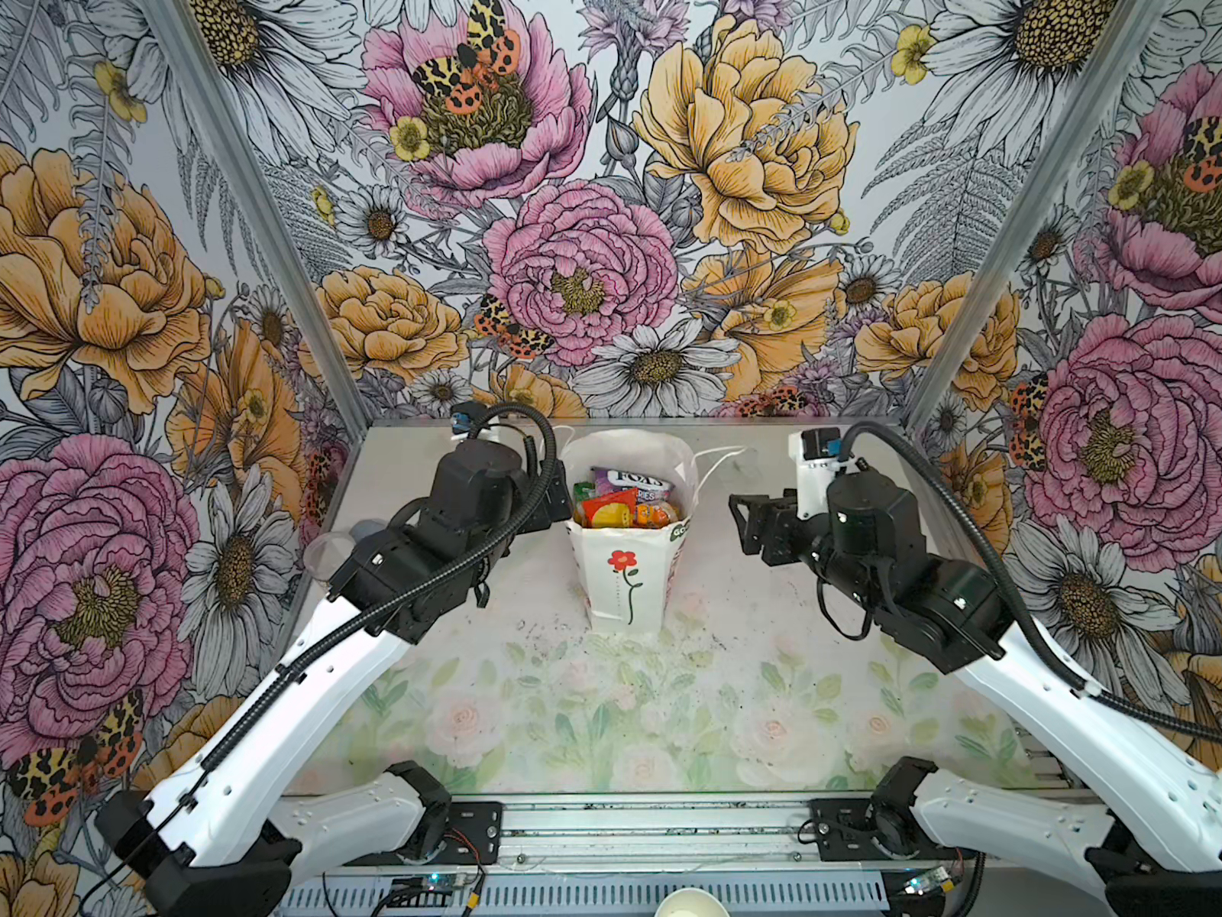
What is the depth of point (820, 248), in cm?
98.4
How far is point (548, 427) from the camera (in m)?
0.504
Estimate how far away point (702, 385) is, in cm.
120.2
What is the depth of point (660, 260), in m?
0.993
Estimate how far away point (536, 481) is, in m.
0.585
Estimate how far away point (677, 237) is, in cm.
96.3
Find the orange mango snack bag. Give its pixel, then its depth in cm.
(647, 515), 82.6 cm
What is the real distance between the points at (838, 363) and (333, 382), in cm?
100.4
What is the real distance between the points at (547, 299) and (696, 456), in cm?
44.0
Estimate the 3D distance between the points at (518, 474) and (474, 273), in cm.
64.7
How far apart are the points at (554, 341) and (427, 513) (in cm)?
69.4
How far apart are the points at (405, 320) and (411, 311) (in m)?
0.025
